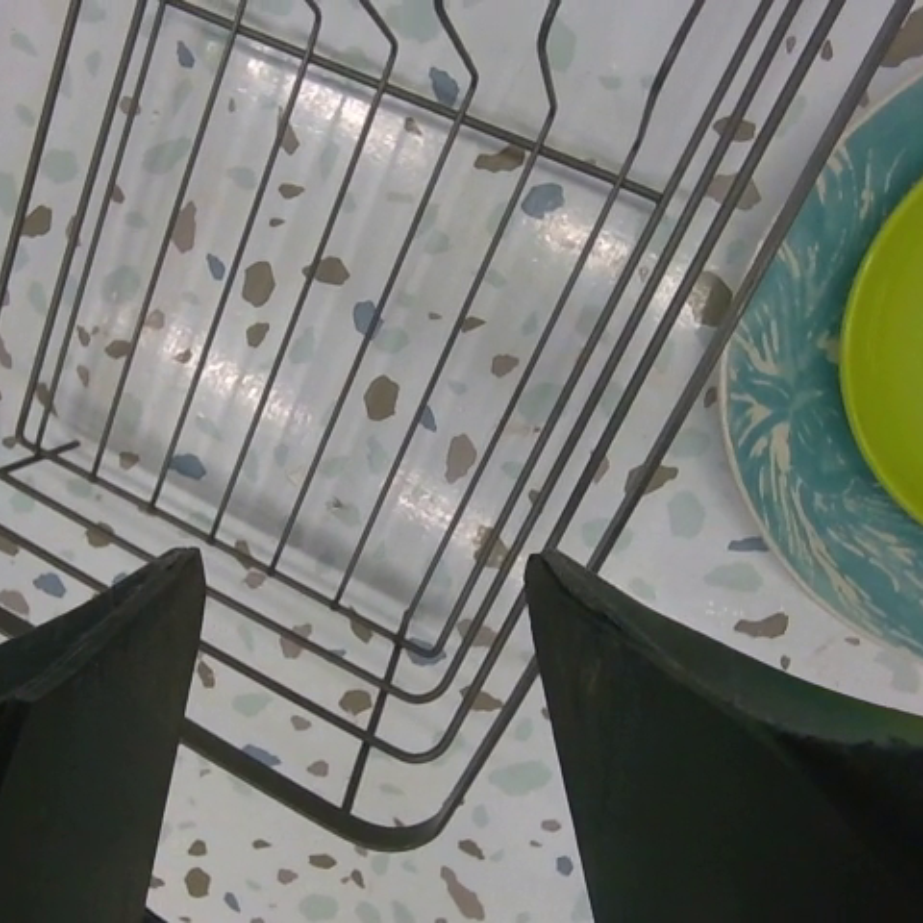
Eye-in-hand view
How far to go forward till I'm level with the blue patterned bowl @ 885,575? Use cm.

about 6.0 centimeters

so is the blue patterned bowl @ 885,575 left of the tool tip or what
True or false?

false

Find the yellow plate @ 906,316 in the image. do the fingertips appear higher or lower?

lower

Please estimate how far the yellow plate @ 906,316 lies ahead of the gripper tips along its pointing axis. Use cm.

about 11.5 centimeters

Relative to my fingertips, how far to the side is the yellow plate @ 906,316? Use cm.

right 17.7 centimeters

